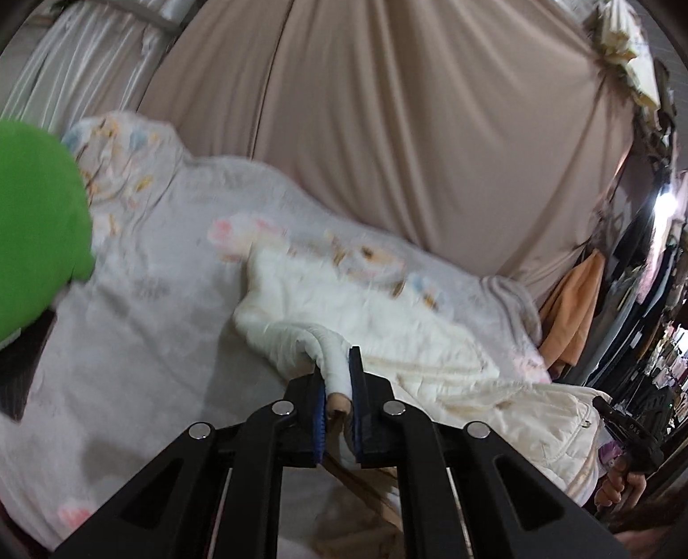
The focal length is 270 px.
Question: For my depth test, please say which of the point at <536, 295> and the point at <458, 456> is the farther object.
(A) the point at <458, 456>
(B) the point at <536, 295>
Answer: B

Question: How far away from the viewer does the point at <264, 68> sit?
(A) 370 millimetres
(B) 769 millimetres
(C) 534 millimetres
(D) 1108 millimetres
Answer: C

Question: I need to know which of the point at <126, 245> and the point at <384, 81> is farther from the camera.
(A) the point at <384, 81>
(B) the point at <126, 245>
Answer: A

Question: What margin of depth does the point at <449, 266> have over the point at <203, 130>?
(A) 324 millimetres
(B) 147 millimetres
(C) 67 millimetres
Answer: A

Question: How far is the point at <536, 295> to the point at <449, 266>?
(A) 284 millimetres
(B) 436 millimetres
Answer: B

